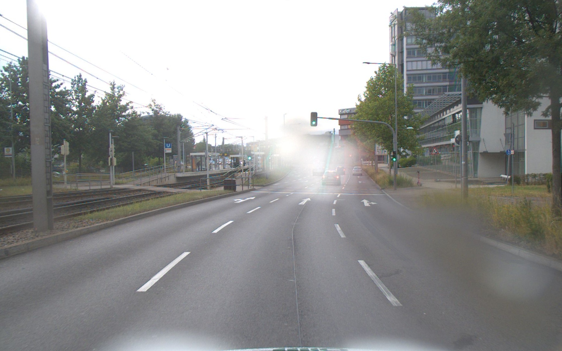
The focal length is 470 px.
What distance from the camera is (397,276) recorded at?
284 inches

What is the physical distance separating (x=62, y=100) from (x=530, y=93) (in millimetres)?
51381

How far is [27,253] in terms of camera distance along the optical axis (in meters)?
8.60

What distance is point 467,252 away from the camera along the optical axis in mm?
9644

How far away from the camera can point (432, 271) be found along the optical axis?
7560mm

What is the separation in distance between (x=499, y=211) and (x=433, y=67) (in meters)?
3.75

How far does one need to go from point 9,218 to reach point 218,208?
7.74m

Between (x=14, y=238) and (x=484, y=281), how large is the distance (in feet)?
30.3

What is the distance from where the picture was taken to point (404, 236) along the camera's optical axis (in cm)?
1195

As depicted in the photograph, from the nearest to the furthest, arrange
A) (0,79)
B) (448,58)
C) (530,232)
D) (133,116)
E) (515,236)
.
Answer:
(530,232) → (515,236) → (448,58) → (0,79) → (133,116)

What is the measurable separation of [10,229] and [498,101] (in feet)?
40.9

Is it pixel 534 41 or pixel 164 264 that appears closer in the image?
pixel 164 264

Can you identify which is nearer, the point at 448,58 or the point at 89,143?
the point at 448,58

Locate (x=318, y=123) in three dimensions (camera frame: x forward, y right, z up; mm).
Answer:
(37047, 2585, 3669)

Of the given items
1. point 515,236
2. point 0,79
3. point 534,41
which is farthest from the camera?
point 0,79

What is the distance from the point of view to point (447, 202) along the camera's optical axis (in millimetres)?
17332

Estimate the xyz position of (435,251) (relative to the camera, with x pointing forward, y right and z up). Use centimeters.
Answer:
(973, 309, -154)

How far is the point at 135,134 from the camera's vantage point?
7305 centimetres

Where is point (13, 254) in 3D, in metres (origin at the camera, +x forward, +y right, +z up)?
(8.36, -4.82, -1.37)

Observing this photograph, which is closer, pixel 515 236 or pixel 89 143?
pixel 515 236

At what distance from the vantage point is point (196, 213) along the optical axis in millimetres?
17539

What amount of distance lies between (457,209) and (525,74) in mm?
5321

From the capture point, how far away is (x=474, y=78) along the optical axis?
12.1 metres
